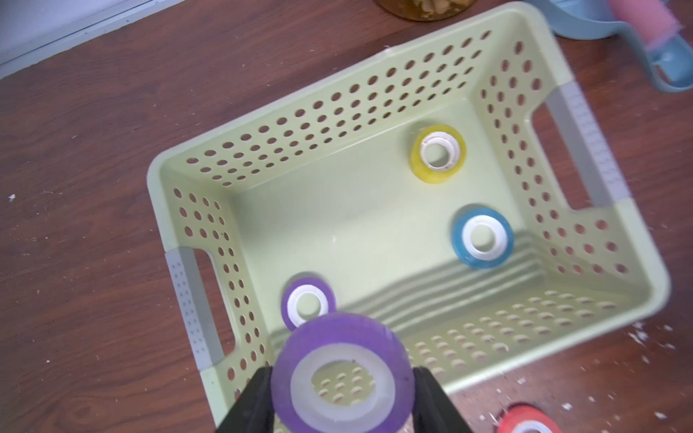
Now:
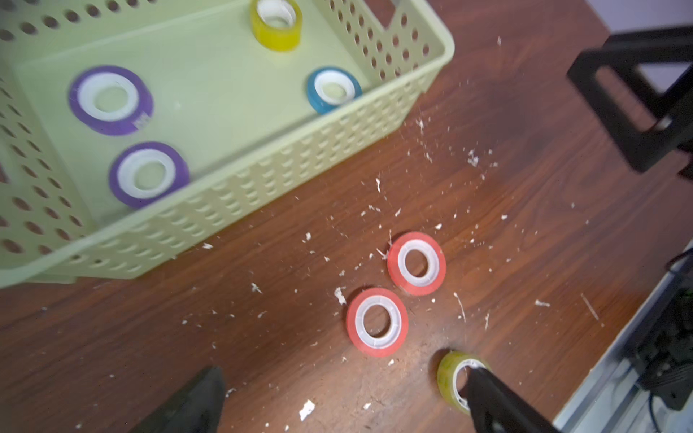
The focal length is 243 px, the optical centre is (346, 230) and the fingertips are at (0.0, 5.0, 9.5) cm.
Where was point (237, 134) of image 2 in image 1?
[379, 273]
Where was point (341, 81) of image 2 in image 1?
[493, 226]
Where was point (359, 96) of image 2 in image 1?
[511, 254]
